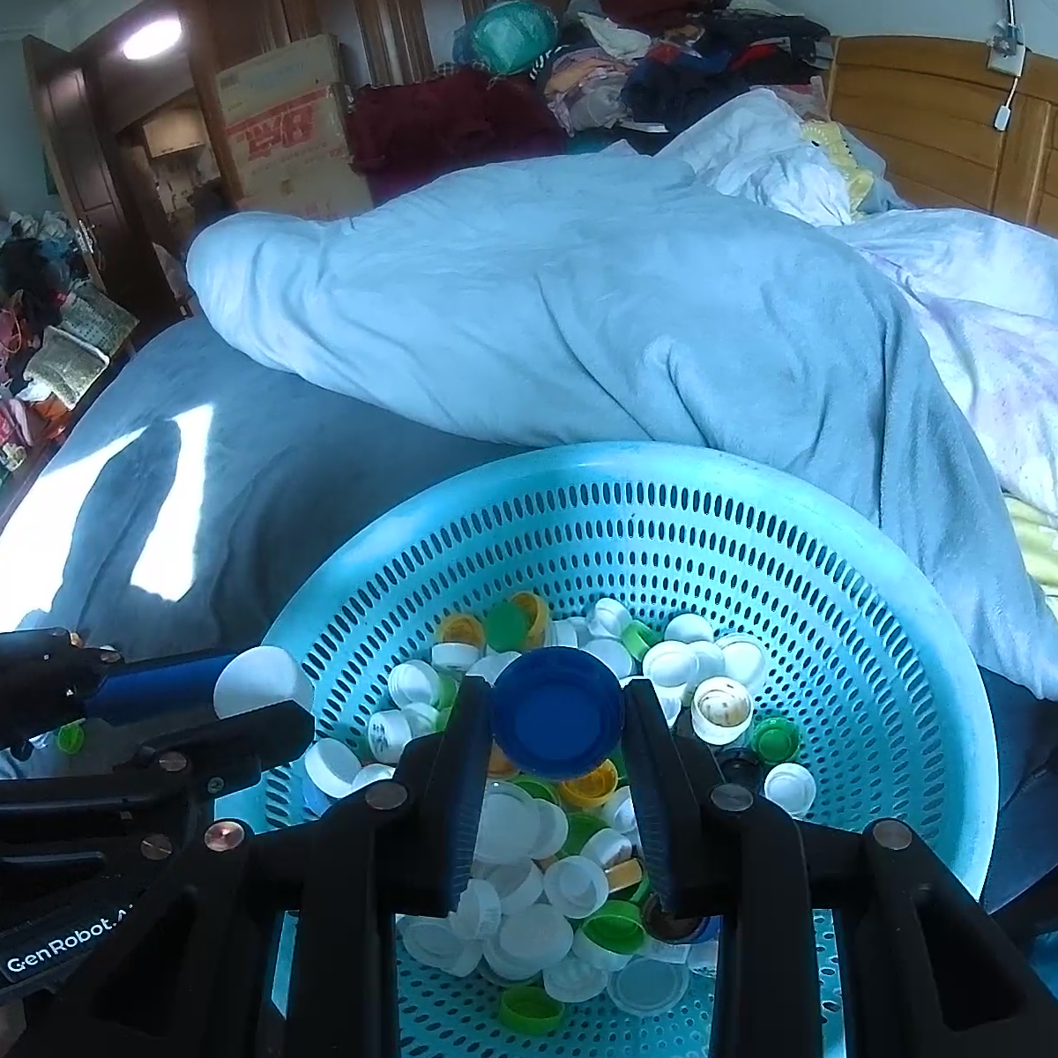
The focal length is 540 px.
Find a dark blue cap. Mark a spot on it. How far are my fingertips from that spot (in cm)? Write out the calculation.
Where the fingertips would meet: at (552, 702), depth ~ 12.9 cm
Dark blue cap: at (557, 711), depth ~ 11.3 cm
Ahead = object depth - fingertip depth = 11.3 - 12.9 = -1.6 cm
Right of the fingertips ~ 0.1 cm
Down from the fingertips ~ -0.2 cm
Straight-line distance = sqrt(ahead**2 + right**2 + down**2) = sqrt((-1.6)**2 + 0.1**2 + (-0.2)**2) = 1.6 cm
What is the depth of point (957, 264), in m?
0.441
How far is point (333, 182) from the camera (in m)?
1.283
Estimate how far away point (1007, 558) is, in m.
0.252
